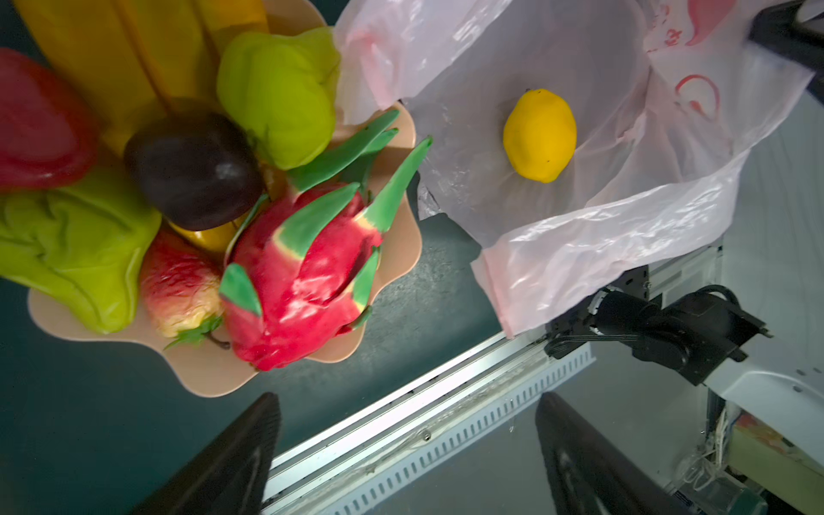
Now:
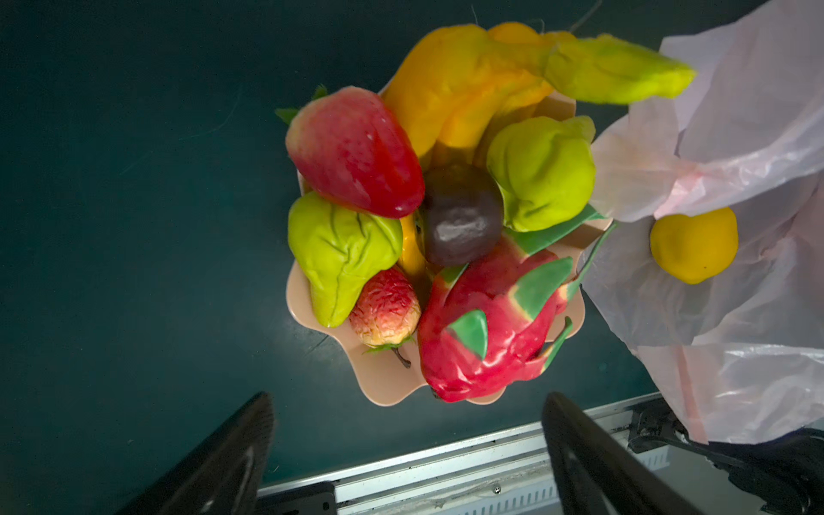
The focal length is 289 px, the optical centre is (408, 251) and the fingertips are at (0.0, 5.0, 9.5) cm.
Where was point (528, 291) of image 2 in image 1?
[296, 229]
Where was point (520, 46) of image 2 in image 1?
out of view
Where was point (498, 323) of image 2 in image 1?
[276, 272]
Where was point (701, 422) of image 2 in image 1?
[506, 319]
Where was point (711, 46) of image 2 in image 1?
out of view
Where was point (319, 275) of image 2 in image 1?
[29, 278]
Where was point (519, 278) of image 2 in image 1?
[287, 219]
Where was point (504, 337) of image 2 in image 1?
[286, 286]
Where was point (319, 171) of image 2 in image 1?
out of view
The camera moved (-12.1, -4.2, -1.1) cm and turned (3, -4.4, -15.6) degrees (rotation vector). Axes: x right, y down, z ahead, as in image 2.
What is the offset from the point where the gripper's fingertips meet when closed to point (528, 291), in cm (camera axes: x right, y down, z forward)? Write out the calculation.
Match in image 1: (296, 229)
Lens distortion: small
Corrected for the turn = (296, 229) rotated by (-3, 4.4, 15.6) degrees = (329, 219)
Parallax in x = 329 - 528 = -199 px
Pixels from centre = 329 - 408 = -79 px
Depth = (focal length * move right - pixels from centre * move ahead) / parallax = (289 * (-12.1) - (-79) * (-1.1)) / (-199) = (-3496.9 - 86.9) / (-199) = -3583.8 / (-199) = 18.0 cm
Right of the camera: about 7.5 cm
Down from the camera: about 2.3 cm
Offset = (right, down, depth) - fingertips = (7.5, 2.3, 18.0) - (0.0, 5.0, 9.5) = (7.5, -2.7, 8.5) cm
Is that point where the fingertips would close? no
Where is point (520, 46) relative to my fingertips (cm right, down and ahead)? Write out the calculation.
Match in image 1: out of view, so can't triangulate
Depth: about 11.7 cm
Right of the camera: about 4.6 cm
Down from the camera: about -7.8 cm
Offset = (right, down, depth) - fingertips = (4.6, -7.8, 11.7) - (0.0, 5.0, 9.5) = (4.6, -12.8, 2.2) cm
Is that point where the fingertips would close? no
